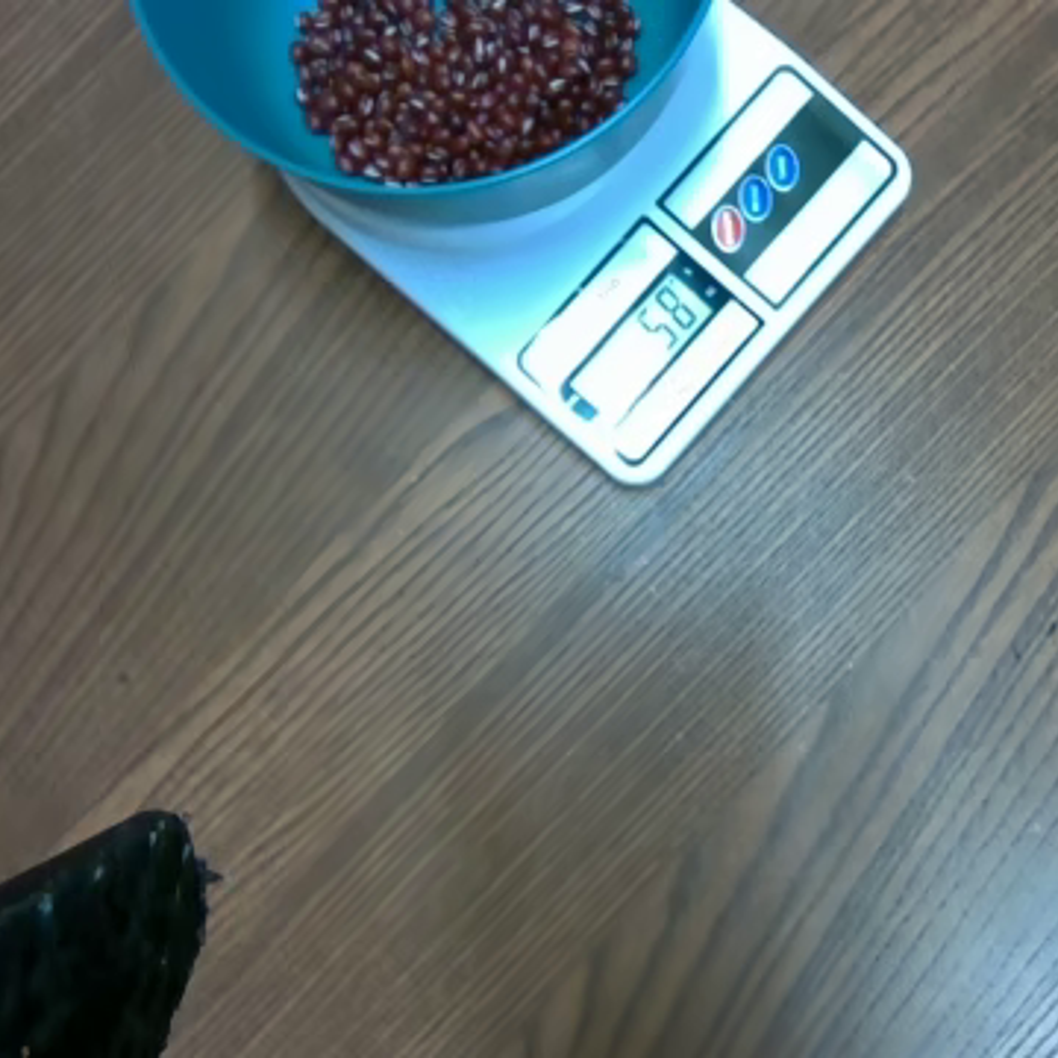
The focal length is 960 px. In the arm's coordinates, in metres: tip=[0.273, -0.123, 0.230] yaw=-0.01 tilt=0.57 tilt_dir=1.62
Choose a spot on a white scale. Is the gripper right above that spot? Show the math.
White scale: at (621, 298)
Going straight down, the gripper lands at: (692, 709)
Offset right in the picture ~ -0.024 m
Offset up in the picture ~ 0.139 m
Picture right, in the arm's axes = (cos(yaw), sin(yaw)) = (cos(-0.01), sin(-0.01)) = (1.000, -0.010)
Picture up, in the arm's axes = (-sin(yaw), cos(yaw)) = (0.010, 1.000)
Move = offset right * picture right + offset up * picture up = -0.024 * (1.000, -0.010) + 0.139 * (0.010, 1.000) = (-0.023, 0.139) m
Target = tip + move = (0.273, -0.123) + (-0.023, 0.139) = (0.250, 0.016) m
Distance to move = sqrt((-0.023)**2 + 0.139**2) = 0.141 m
Lined up (within 0.02 m)? 0.141 >= 0.02, so no
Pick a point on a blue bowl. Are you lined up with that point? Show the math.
Blue bowl: at (242, 69)
Going straight down, the gripper lands at: (692, 709)
Offset right in the picture ~ -0.137 m
Offset up in the picture ~ 0.196 m
Picture right, in the arm's axes = (cos(yaw), sin(yaw)) = (cos(-0.01), sin(-0.01)) = (1.000, -0.010)
Picture up, in the arm's axes = (-sin(yaw), cos(yaw)) = (0.010, 1.000)
Move = offset right * picture right + offset up * picture up = -0.137 * (1.000, -0.010) + 0.196 * (0.010, 1.000) = (-0.135, 0.197) m
Target = tip + move = (0.273, -0.123) + (-0.135, 0.197) = (0.138, 0.074) m
Distance to move = sqrt((-0.135)**2 + 0.197**2) = 0.239 m
Lined up (within 0.02 m)? 0.239 >= 0.02, so no
